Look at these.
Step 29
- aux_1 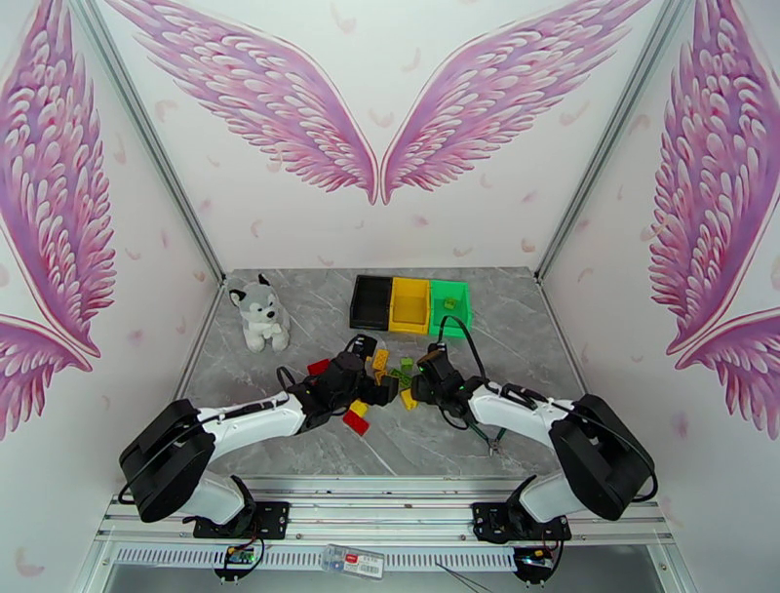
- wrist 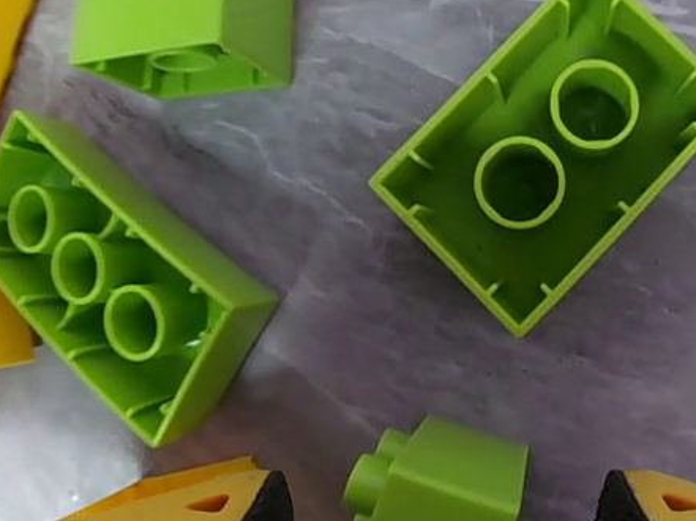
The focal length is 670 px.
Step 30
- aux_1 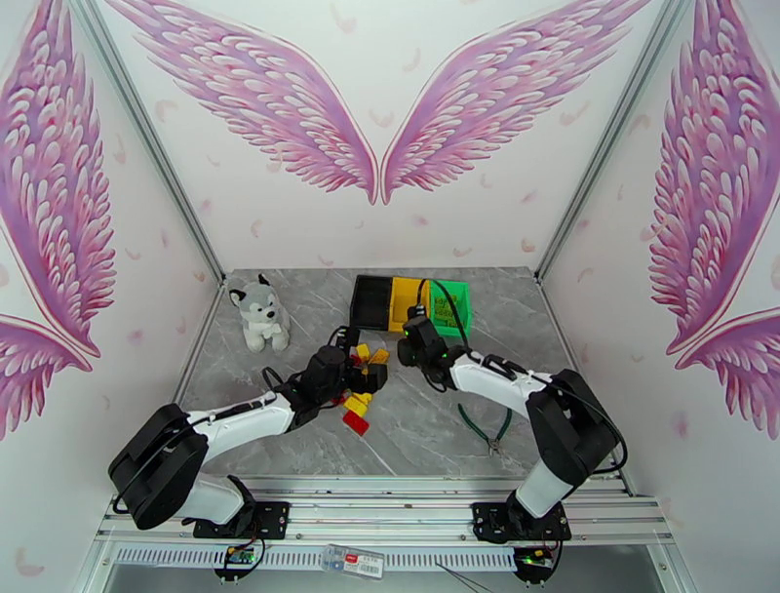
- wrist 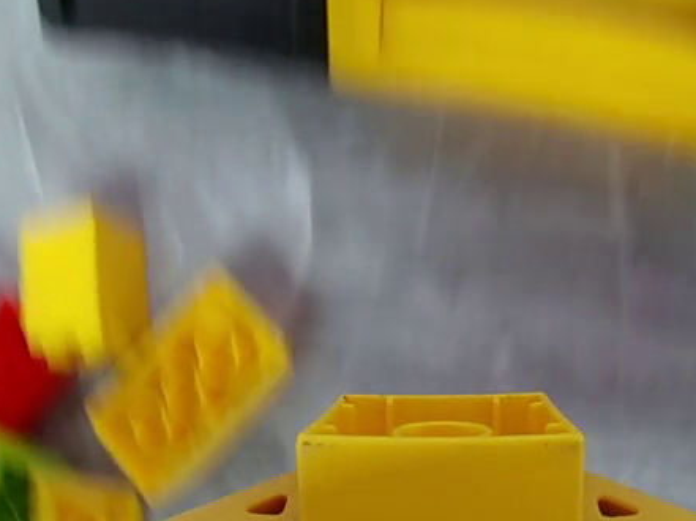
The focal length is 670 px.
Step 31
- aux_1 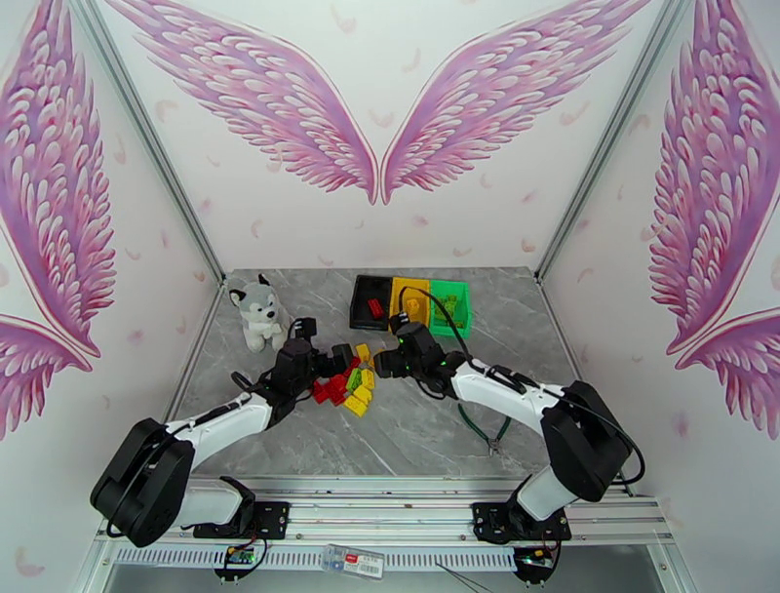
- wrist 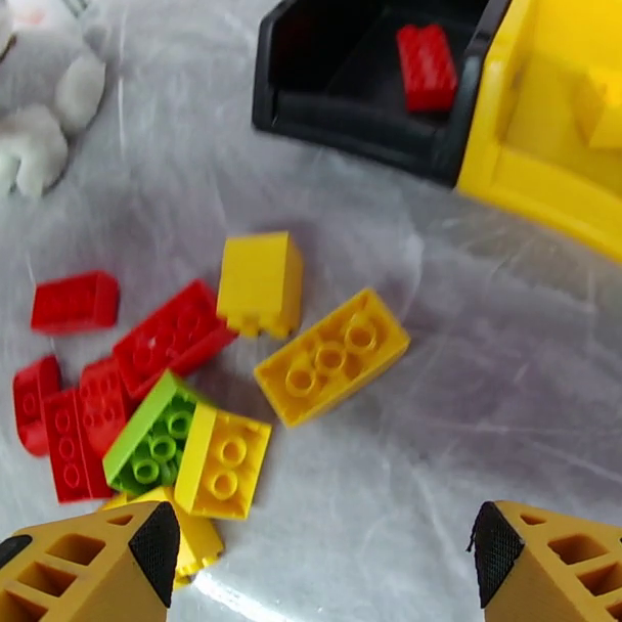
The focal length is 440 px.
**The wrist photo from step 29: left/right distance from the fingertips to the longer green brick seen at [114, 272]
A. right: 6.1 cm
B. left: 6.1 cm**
B.

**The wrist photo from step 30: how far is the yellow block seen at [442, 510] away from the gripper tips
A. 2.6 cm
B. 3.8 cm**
B.

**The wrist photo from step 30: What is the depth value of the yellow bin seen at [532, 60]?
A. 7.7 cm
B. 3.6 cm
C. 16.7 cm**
C.

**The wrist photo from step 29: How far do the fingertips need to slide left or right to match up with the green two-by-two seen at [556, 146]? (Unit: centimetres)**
Right: 1.6 cm

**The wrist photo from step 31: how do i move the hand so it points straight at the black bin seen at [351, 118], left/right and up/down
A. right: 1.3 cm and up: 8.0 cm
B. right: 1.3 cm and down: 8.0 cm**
A.

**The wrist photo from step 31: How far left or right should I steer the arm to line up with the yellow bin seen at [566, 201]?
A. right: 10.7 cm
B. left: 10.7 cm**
A.

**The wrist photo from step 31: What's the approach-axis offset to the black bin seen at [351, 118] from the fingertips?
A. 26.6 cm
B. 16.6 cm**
B.

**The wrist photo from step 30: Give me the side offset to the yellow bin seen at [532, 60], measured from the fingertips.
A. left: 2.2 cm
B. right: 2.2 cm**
B.

